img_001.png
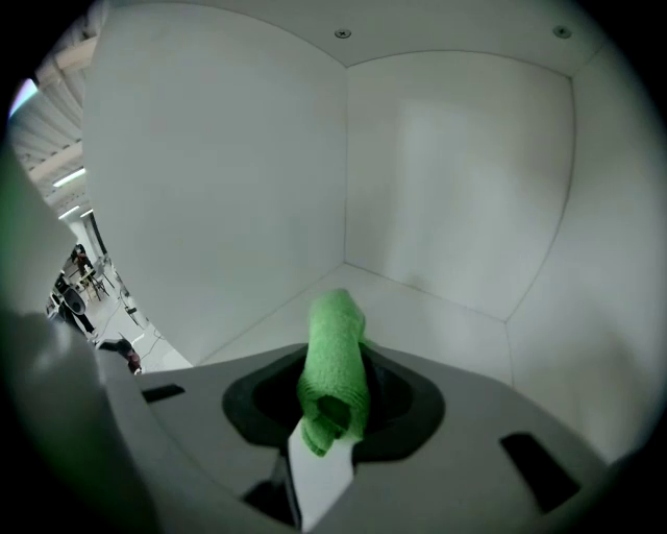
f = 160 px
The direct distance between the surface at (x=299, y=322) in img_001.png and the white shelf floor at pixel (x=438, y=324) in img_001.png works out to 15.5 cm.
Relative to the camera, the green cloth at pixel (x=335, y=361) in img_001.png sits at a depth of 7.4 cm.
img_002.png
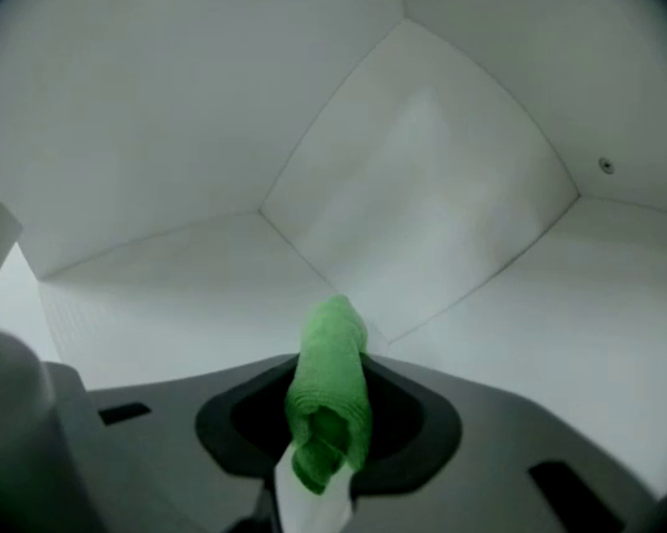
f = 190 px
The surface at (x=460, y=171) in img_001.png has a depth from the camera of 12.1 cm.
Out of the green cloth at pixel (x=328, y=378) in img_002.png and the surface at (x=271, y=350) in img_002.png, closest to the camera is the green cloth at pixel (x=328, y=378) in img_002.png.
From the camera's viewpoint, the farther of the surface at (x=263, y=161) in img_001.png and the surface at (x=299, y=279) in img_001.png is the surface at (x=299, y=279) in img_001.png.
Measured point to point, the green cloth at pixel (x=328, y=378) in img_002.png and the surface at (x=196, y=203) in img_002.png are 17.6 cm apart.
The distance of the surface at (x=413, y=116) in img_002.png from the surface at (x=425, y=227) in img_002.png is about 11.2 cm.
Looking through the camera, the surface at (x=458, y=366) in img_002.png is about 13.3 cm away.
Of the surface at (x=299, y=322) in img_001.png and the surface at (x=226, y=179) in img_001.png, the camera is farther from the surface at (x=299, y=322) in img_001.png.
